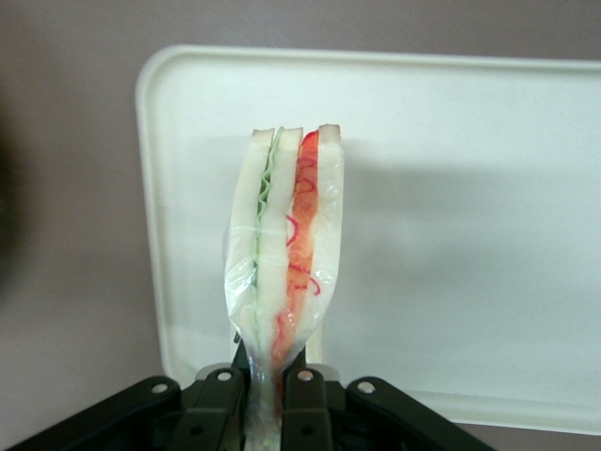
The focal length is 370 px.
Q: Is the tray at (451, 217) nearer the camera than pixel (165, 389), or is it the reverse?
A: It looks like pixel (165, 389) is nearer.
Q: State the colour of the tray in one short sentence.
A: The tray is white.
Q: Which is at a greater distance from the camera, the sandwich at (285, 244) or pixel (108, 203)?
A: Pixel (108, 203).
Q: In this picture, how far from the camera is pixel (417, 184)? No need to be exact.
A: Approximately 10 in.
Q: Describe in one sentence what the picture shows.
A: A black gripper holds a plastic-wrapped white-bread sandwich with green and orange-red layers above a white tray on a greyish surface.
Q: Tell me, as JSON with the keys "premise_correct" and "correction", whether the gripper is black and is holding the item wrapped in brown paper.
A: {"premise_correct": false, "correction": "The gripper is black, but the item it holds is wrapped in clear plastic, not brown paper."}
